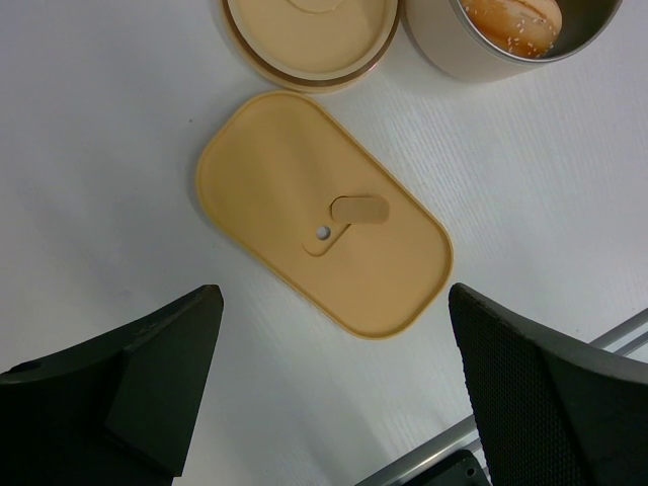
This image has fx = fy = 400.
Input: Tell me the distance from the viewpoint to the point at (113, 428). I need it in cm. Just the number.
Output: 8.0
Input: Can you tell me whether the sesame bun at (511, 18) or the point at (353, 359) is closer to the camera?
Output: sesame bun at (511, 18)
Input: Camera distance of the point at (231, 94) (cm)? Just the number.
Output: 24.9
Input: From where this photo was taken, how far away is the point at (50, 277) (cm)? Just the number.
Output: 24.6
Input: Out of the point at (1, 178) and the point at (623, 44), which is closer in?
Output: point at (1, 178)
Input: depth from camera for the point at (44, 180)
I need it in cm. Just the number.
Output: 23.6
Input: How far apart are the sesame bun at (511, 18) and the point at (113, 428) in real space, point to point (cm)? Just the number.
Output: 25.8
